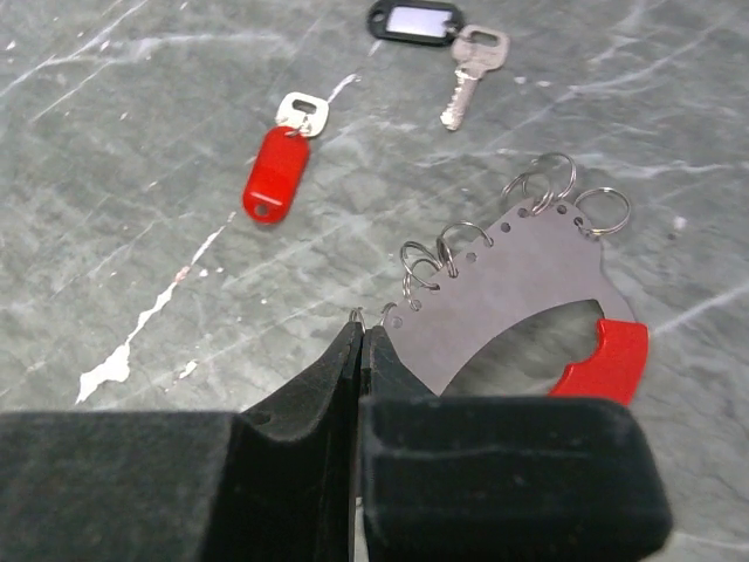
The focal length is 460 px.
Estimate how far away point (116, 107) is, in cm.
25.3
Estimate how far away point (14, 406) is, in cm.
23.5
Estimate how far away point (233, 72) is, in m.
0.242
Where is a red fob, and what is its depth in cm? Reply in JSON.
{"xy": [276, 172], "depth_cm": 21.8}
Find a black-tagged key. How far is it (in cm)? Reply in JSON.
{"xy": [423, 22], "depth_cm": 22.2}
